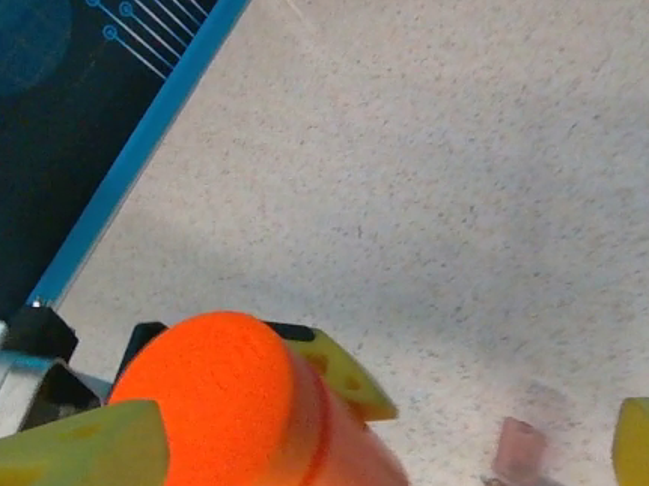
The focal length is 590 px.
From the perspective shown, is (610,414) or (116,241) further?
(116,241)

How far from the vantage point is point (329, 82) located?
624 mm

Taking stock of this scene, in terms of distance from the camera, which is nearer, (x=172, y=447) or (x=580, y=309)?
(x=172, y=447)

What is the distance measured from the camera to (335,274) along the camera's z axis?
514 mm

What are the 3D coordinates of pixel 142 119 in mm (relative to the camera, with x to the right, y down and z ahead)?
(-238, -164, 793)

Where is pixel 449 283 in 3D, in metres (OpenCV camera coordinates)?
(0.097, 0.031, 0.451)

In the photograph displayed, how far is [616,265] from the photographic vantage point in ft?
1.27

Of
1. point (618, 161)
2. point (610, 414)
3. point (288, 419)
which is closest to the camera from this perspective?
point (288, 419)

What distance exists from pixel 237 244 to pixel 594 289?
33.9 cm

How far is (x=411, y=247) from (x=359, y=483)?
0.33 metres

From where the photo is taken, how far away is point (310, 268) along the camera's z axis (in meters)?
0.53

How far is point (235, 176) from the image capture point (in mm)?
639

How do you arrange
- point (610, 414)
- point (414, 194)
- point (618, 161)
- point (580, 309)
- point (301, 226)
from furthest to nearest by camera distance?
point (301, 226)
point (414, 194)
point (618, 161)
point (580, 309)
point (610, 414)

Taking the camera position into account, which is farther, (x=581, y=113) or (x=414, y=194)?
(x=414, y=194)

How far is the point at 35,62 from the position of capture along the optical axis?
2.273 feet

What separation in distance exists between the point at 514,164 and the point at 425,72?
148 mm

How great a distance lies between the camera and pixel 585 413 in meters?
0.36

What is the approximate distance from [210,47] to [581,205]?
552 millimetres

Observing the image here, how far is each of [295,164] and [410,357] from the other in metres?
0.24

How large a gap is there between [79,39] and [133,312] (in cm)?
34.1

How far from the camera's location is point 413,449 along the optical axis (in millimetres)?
414

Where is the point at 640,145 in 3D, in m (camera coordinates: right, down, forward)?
(0.233, -0.072, 0.411)

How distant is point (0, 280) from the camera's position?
73.7 cm
